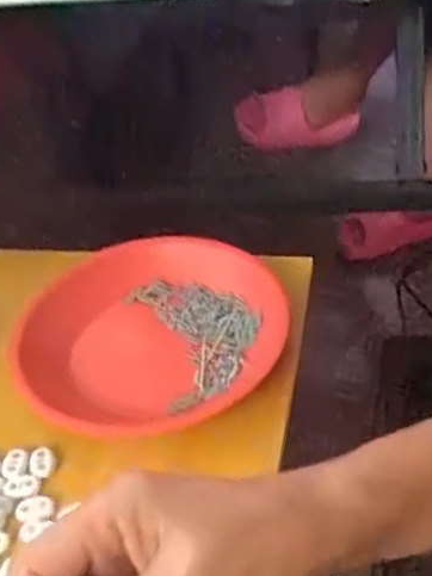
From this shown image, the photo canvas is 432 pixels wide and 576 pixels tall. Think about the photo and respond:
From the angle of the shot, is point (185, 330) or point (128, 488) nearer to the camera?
point (128, 488)

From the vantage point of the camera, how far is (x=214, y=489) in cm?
26.0

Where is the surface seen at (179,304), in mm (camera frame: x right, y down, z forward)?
(-28, 14, 563)

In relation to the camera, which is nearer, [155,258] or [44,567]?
[44,567]

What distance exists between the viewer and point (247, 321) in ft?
1.732

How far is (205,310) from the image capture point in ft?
1.804

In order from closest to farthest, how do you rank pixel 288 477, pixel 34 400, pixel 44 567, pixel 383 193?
pixel 44 567 < pixel 288 477 < pixel 34 400 < pixel 383 193

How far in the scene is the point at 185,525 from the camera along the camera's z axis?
24.6cm

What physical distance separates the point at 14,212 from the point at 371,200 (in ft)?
1.383

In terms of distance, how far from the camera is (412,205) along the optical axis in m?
0.742

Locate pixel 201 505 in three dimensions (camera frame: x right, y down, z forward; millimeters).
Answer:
(-6, 79, 252)

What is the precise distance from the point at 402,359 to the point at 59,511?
1.623 feet

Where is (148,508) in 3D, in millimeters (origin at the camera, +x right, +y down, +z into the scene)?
(-24, 79, 250)

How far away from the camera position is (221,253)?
57.0 cm

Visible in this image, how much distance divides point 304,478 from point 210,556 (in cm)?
5.0

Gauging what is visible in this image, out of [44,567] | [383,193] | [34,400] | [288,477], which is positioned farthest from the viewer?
[383,193]

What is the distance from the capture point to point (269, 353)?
0.488 m

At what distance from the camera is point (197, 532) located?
243 millimetres

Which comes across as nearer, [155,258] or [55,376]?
[55,376]

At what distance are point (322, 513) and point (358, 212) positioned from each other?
55.4 centimetres

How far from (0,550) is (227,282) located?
0.253 metres

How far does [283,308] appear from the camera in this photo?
1.681 ft

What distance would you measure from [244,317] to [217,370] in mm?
51
